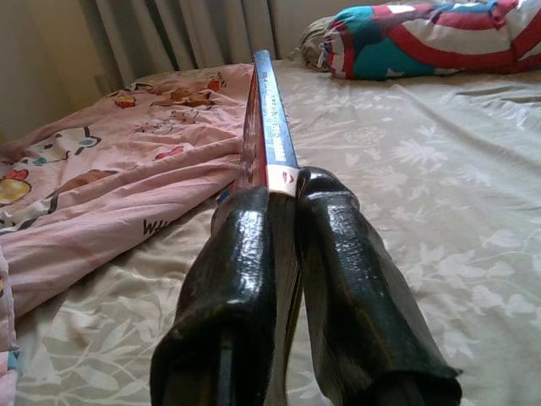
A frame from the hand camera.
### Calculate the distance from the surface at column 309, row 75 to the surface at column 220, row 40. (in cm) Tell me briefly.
Close to 50.8 centimetres.

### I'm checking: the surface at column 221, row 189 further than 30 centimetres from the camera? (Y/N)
Y

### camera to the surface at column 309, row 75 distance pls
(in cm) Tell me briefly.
Roughly 111.4 centimetres.

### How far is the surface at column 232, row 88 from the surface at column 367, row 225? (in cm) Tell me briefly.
About 98.0 centimetres.

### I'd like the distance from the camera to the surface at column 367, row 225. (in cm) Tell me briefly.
Roughly 7.2 centimetres from the viewpoint.

